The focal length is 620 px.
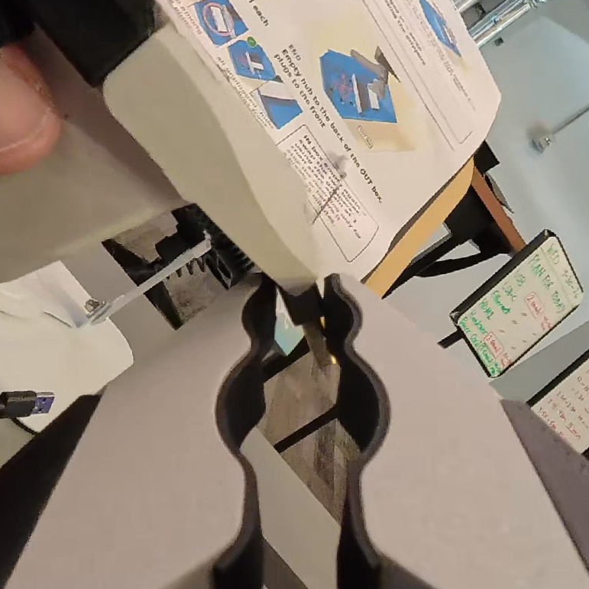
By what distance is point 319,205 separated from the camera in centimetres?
37.2

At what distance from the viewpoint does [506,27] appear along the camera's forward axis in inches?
162.49

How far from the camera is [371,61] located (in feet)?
1.456

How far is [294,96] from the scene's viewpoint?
1.318 feet

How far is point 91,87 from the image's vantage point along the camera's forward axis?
0.326ft

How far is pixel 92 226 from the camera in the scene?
108 millimetres

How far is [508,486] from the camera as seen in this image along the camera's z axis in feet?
0.255
